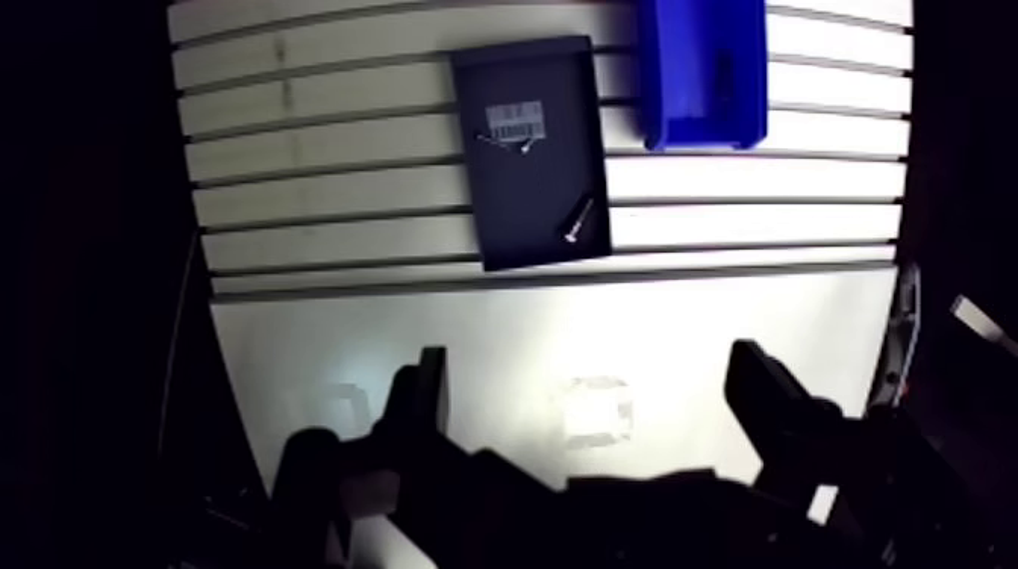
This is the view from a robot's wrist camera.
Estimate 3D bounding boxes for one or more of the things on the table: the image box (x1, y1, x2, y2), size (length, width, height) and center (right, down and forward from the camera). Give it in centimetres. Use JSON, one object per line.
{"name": "dark gray tray", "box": [451, 36, 610, 271], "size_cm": [21.1, 12.9, 3.2], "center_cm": [2.5, -11.8, 52.8]}

